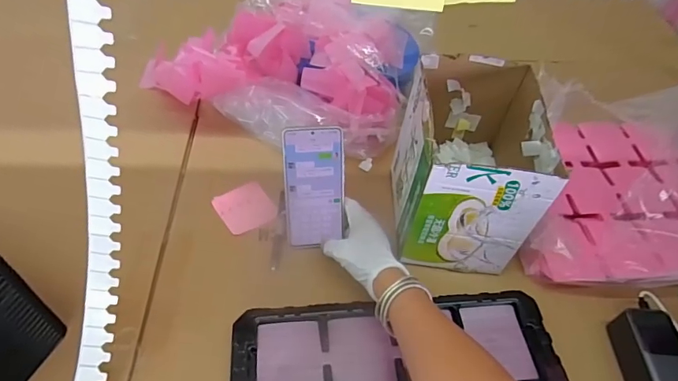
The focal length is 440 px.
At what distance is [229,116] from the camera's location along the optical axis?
75.8 centimetres

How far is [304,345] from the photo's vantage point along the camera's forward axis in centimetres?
51.7

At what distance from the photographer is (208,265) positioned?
0.595 meters

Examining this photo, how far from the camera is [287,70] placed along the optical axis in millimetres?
774

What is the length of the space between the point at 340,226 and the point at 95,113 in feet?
1.077

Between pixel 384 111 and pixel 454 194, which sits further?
pixel 384 111

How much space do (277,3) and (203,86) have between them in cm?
21.3

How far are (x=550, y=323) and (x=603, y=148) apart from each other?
0.319 m

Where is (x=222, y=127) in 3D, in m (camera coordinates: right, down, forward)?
(-0.199, -0.108, 0.760)

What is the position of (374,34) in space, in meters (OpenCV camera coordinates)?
(0.058, -0.253, 0.720)

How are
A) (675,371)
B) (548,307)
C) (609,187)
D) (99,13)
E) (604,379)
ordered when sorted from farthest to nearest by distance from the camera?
(609,187)
(548,307)
(604,379)
(675,371)
(99,13)

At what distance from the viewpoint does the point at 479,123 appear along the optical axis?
0.633 meters

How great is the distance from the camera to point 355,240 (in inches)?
22.04

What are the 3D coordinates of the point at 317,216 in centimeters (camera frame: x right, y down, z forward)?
(-2.9, 3.5, 60.0)

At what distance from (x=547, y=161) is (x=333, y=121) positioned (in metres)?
0.324

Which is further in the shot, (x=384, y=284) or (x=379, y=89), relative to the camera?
(x=379, y=89)

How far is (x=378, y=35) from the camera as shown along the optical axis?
721 millimetres

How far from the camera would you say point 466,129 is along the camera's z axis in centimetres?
64.1

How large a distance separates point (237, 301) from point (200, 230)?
12.1 centimetres

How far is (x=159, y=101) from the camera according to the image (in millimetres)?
771

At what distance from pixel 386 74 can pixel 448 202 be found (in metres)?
0.288

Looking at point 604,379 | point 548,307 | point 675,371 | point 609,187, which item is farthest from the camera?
point 609,187
